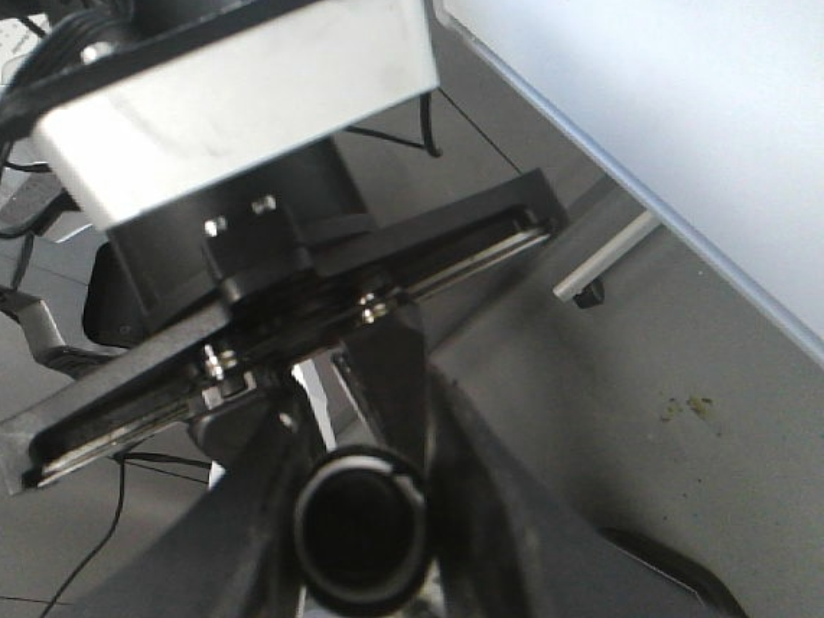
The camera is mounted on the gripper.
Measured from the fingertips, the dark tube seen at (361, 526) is 23 millimetres away.
